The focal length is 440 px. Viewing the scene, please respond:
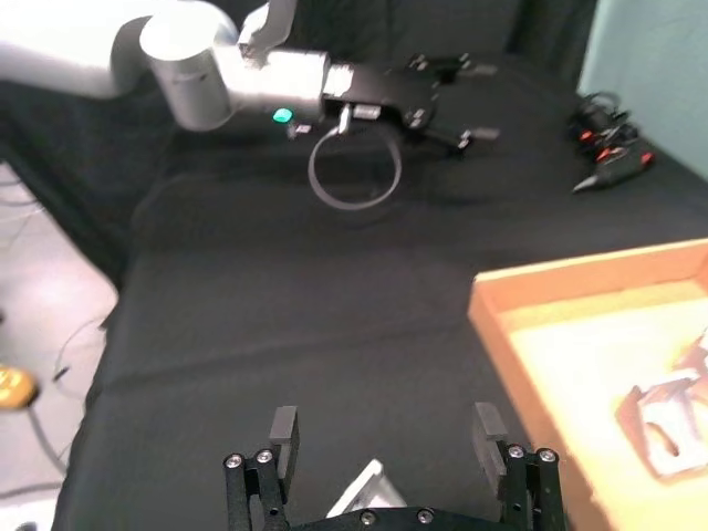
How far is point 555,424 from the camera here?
23.2cm

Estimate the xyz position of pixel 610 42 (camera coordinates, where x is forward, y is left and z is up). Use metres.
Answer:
(0.924, -0.550, 0.480)

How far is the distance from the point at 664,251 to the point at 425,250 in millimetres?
185

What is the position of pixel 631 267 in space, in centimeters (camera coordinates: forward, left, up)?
(33.6, -21.6, 0.0)

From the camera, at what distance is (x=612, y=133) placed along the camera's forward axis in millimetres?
463

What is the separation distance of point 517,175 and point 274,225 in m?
0.271

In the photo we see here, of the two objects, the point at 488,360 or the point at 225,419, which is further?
the point at 488,360

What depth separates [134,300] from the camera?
359mm

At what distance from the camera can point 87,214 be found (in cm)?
104.4

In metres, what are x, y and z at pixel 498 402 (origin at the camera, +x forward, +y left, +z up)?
(0.284, -0.095, -0.089)

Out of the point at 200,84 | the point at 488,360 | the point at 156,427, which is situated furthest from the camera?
the point at 200,84

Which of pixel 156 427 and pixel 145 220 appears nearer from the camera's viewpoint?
pixel 156 427

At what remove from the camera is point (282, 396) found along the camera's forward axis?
29.2cm

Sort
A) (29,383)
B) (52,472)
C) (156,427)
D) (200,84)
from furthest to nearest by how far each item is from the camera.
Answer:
1. (29,383)
2. (52,472)
3. (200,84)
4. (156,427)

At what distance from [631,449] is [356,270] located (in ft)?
0.750

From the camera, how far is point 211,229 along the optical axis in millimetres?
424

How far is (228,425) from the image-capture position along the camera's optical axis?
0.277 metres

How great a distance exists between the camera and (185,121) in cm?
39.2

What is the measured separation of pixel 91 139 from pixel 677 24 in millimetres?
1160

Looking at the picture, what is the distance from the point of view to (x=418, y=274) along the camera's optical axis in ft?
1.222

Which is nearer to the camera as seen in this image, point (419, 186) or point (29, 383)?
point (419, 186)

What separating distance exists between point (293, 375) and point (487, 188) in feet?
0.958

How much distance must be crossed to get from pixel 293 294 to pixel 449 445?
167 mm
